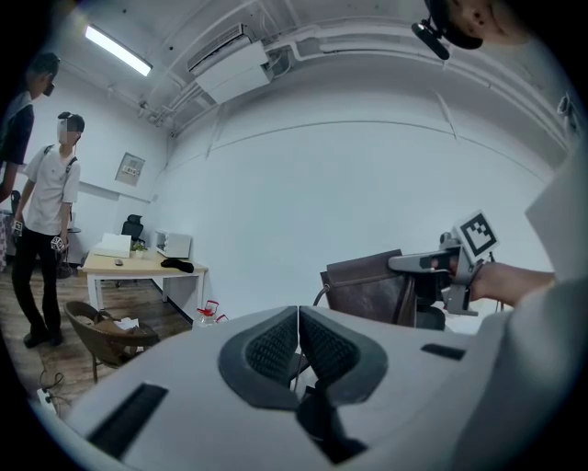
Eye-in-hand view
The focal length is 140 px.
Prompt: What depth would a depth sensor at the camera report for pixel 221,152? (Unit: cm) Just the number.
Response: 140.1

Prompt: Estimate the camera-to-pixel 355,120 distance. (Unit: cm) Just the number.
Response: 88.4

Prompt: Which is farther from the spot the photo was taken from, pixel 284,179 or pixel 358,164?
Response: pixel 284,179

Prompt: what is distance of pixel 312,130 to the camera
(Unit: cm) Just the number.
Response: 100.2

